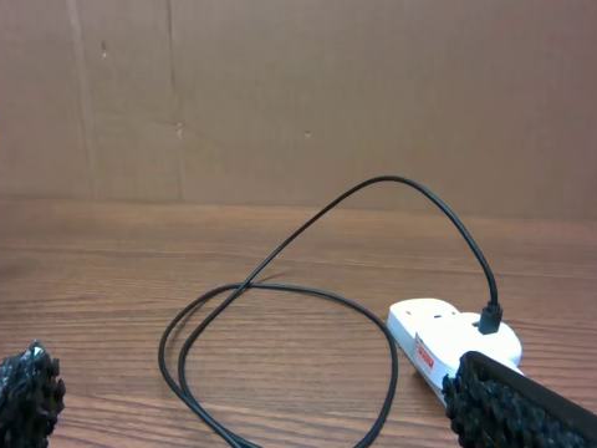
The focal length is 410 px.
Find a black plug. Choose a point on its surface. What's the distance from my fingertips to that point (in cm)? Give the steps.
Where the fingertips would meet: at (260, 370), depth ≈ 9.5 cm
Black plug: at (493, 311), depth ≈ 27.8 cm
Forward = object depth - fingertip depth = 27.8 - 9.5 = 18.3 cm
Right of the fingertips ≈ 16.1 cm
Down from the fingertips ≈ 2.7 cm
Distance = √(forward² + right² + down²) = √(18.3² + 16.1² + 2.7²) = 24.5 cm
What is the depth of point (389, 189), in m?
0.610
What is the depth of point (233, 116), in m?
0.583
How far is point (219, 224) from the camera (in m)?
0.574
